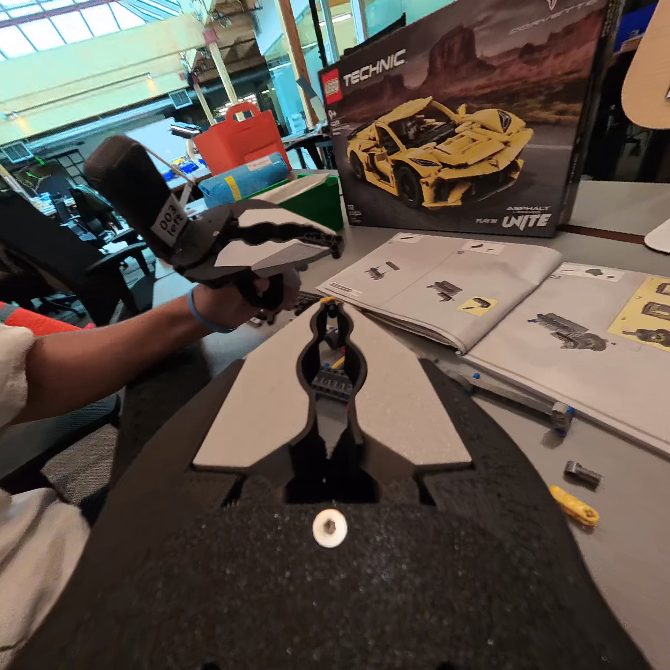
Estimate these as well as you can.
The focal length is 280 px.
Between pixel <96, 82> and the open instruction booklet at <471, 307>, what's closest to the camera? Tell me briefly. The open instruction booklet at <471, 307>, by the look of it.
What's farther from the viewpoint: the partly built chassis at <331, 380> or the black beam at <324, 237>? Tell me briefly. The partly built chassis lies farther out.
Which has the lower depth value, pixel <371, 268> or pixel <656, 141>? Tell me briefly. Pixel <371, 268> is in front.
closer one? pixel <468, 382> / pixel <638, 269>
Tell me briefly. Pixel <468, 382>, it seems.
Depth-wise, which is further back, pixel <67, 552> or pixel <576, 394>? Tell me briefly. Farther: pixel <67, 552>
